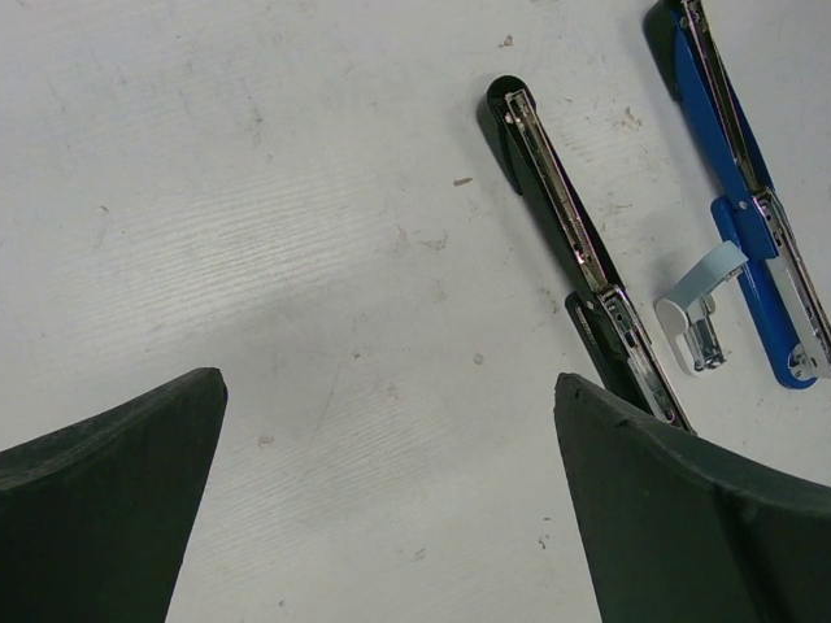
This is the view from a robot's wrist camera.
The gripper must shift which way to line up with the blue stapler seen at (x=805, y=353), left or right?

right

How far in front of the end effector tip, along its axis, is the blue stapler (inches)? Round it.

approx. 6 inches

